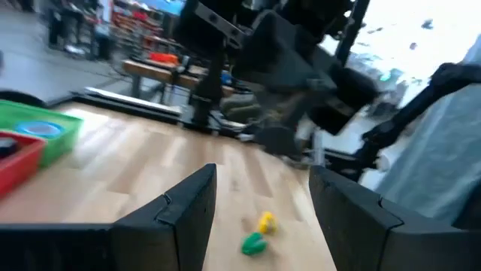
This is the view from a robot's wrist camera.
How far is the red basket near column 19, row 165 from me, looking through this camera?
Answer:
32.1 centimetres
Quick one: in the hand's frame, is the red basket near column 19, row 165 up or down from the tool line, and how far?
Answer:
8.8 centimetres down
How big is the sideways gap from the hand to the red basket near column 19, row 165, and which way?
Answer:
30.8 centimetres to the left
